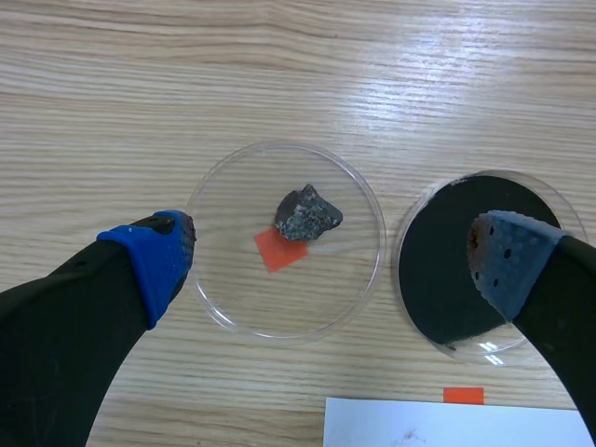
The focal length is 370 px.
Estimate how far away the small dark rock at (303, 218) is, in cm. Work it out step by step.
Actual size ≈ 2.4 cm
Opposite edges: (285, 237), (323, 199)
Apparent size = sqrt((323 - 285)^2 + (237 - 199)^2) = 54 px
Distance from the camera = focal length * actual size / apparent size = 370 * 2.4 / 54 = 16.4 cm
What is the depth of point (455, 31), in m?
0.181
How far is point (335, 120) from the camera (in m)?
0.180
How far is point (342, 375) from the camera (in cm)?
18.2
